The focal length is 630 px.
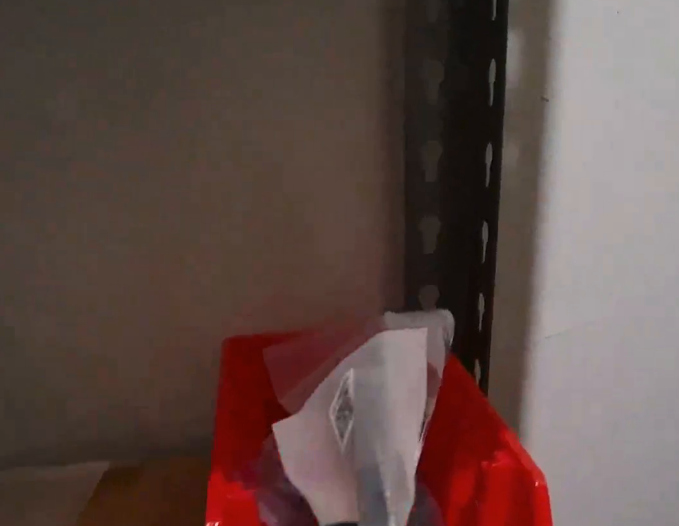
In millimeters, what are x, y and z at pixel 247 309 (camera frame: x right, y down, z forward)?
(-50, 23, 342)

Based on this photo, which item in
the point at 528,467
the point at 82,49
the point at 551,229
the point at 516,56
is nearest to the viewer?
the point at 528,467

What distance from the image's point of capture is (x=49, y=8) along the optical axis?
291 mm

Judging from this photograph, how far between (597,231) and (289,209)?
18.5 centimetres

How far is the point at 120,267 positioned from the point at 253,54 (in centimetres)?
12.4

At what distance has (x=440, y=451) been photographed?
0.813 ft

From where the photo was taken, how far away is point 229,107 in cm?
31.7

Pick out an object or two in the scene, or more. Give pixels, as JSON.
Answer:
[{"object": "clear bag", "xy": [365, 425]}]

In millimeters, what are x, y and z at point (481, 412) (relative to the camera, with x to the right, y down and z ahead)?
(53, 54, 227)

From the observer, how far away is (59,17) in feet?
0.96

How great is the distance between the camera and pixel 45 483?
25.4cm

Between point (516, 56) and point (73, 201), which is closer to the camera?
point (73, 201)

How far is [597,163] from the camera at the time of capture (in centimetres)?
36.1

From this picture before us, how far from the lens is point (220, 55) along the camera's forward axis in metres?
0.31

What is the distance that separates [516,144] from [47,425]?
30.2 cm

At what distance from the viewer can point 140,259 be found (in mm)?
326

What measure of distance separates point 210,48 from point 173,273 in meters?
0.11

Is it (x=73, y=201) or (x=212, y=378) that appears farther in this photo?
(x=212, y=378)
